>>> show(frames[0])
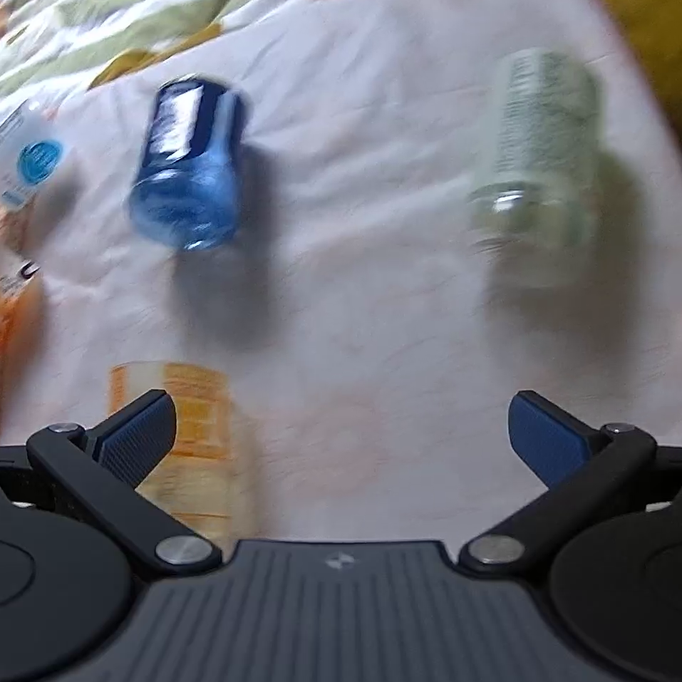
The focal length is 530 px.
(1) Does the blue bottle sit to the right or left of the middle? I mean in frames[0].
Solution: Left.
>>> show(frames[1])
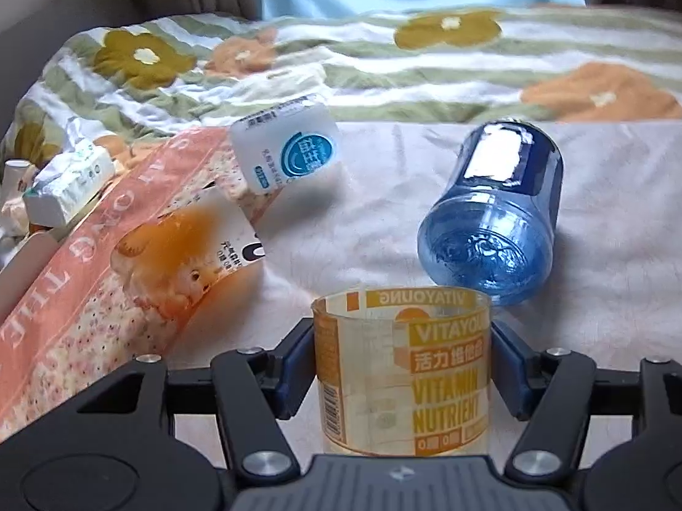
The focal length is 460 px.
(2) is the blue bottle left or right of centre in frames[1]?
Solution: Right.
